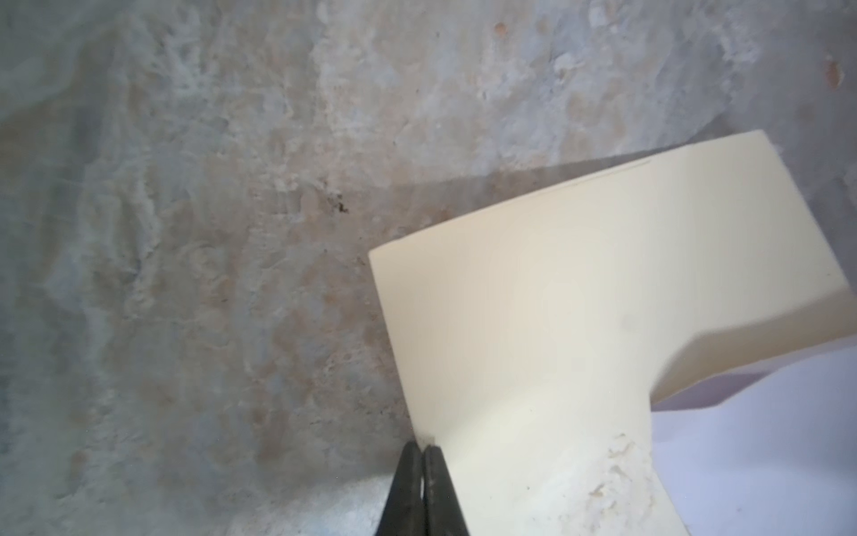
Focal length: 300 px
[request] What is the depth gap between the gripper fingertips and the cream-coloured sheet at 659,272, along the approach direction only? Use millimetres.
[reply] About 29mm.
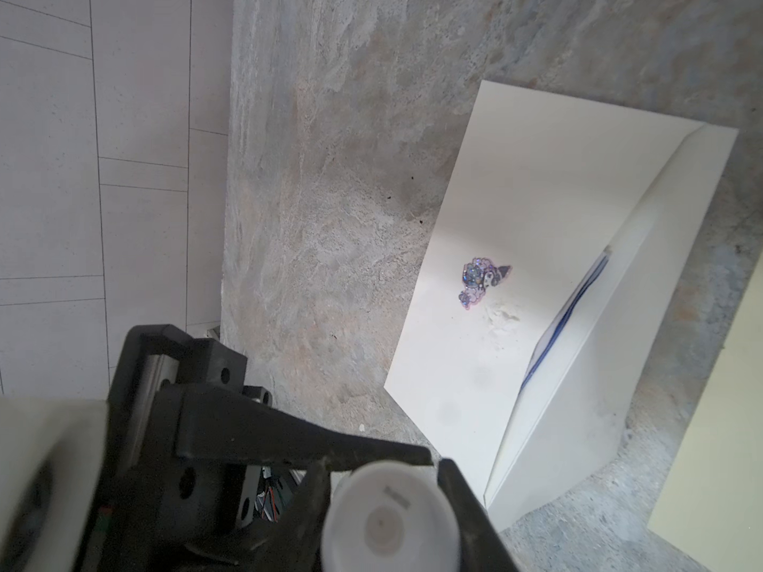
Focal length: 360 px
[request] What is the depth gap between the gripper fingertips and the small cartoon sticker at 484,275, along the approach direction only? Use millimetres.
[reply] About 135mm.
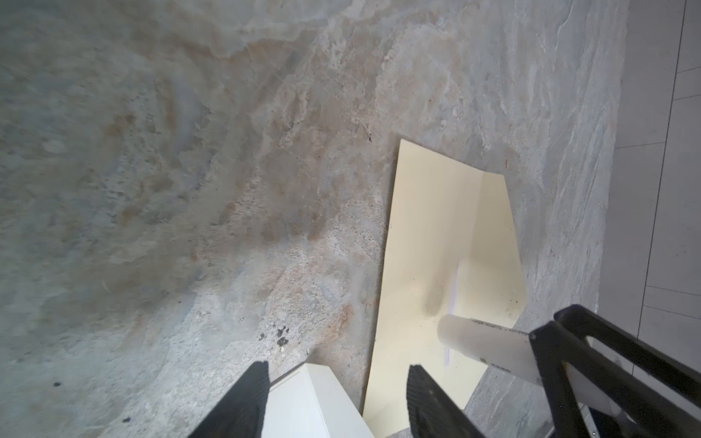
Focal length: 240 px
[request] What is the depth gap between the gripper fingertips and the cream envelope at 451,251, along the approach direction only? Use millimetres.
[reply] About 124mm.
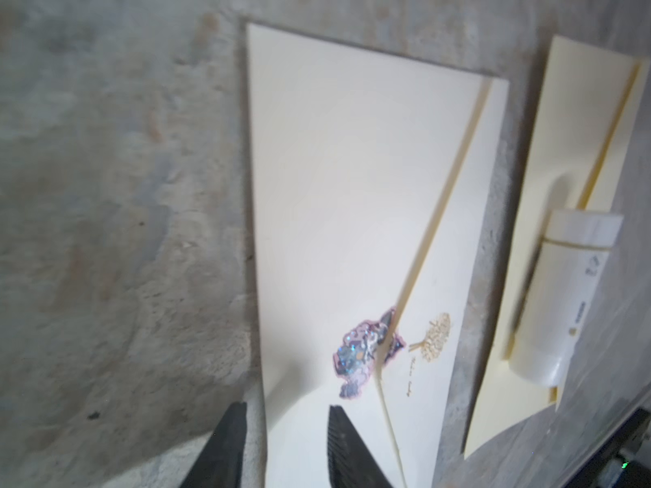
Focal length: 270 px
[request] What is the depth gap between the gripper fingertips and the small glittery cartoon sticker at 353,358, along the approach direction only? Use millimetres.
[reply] About 24mm.
